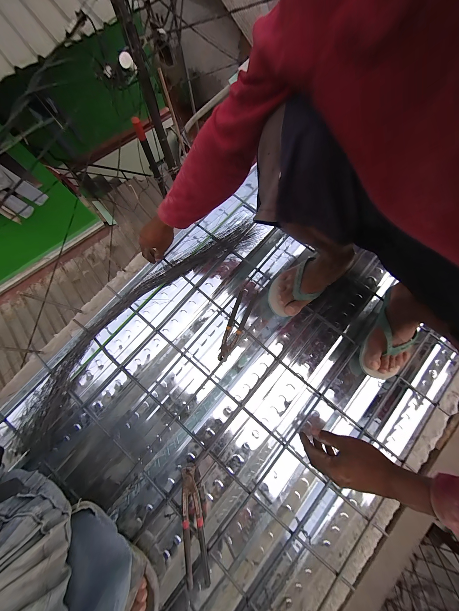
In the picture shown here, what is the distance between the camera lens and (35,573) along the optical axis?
0.899 ft

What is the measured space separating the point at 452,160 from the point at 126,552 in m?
0.73

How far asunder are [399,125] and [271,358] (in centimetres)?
49.0

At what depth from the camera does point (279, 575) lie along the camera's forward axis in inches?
18.24

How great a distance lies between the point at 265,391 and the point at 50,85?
2326mm

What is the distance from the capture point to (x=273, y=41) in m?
0.17

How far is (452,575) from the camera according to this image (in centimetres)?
138.9

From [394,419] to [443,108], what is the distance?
0.67 meters

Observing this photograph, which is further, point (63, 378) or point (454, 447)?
point (454, 447)

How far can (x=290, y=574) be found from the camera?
1.489 feet

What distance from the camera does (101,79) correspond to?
61.41 inches

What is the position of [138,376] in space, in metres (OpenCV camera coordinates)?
(-0.243, 0.191, 0.548)

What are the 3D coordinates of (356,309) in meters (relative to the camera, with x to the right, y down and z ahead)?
(0.363, 0.010, 0.588)

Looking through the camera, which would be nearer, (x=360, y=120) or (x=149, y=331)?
(x=360, y=120)

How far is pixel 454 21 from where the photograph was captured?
11.2 cm

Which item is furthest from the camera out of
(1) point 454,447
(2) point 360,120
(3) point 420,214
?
(1) point 454,447

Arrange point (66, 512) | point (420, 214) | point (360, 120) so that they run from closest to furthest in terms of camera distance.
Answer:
point (360, 120) → point (420, 214) → point (66, 512)

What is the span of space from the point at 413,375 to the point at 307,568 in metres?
0.52

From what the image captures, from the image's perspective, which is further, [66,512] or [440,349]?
[440,349]

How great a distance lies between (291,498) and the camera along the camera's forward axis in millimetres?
498

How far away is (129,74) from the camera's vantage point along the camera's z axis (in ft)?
5.45

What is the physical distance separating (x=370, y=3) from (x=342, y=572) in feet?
2.75

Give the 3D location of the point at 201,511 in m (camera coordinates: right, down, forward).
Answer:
(-0.062, 0.465, 0.462)
